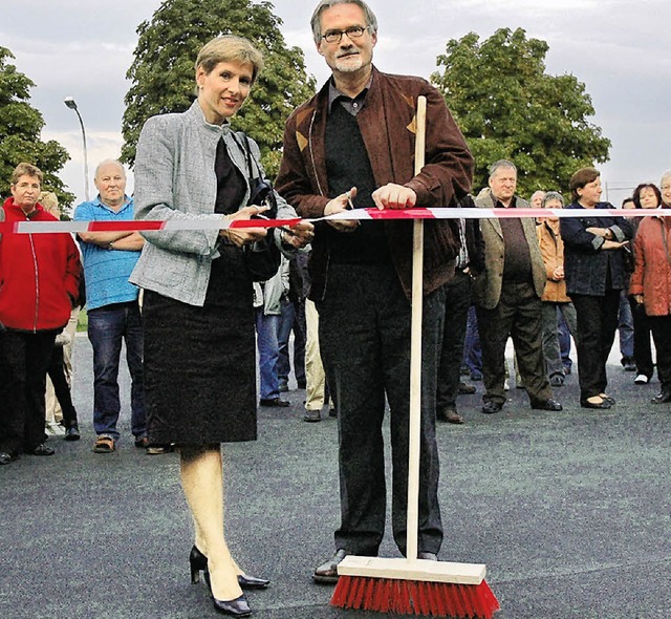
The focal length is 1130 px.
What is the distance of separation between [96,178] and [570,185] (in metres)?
4.82

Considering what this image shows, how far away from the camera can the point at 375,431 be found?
488 centimetres

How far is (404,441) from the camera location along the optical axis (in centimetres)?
477

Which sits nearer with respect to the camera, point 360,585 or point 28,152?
point 360,585

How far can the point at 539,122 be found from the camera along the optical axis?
4678 centimetres

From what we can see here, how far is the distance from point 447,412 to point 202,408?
551cm

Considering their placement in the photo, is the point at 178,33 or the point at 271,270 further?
the point at 178,33

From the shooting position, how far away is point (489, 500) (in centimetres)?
639

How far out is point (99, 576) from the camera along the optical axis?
197 inches

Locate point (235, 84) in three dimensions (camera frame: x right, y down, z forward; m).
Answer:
(-0.41, -0.91, 4.58)

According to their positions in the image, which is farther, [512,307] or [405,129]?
[512,307]

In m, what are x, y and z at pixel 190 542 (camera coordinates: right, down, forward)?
(-0.71, 1.15, 5.56)

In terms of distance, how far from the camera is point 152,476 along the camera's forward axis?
24.4 ft

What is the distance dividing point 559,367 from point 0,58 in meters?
43.8

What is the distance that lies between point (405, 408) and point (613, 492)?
2.34 meters

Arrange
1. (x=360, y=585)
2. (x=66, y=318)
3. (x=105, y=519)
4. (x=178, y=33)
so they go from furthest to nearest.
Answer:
(x=178, y=33) → (x=66, y=318) → (x=105, y=519) → (x=360, y=585)

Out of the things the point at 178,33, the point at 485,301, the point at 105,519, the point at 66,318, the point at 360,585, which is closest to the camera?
the point at 360,585

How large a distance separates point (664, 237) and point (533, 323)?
63.9 inches

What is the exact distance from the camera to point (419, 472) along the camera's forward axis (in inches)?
187

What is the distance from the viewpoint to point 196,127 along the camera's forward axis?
4637 mm

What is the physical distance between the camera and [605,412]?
1019 cm

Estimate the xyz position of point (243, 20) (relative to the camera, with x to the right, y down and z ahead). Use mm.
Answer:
(-3994, -12577, 49219)

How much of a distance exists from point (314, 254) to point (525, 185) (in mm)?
43167
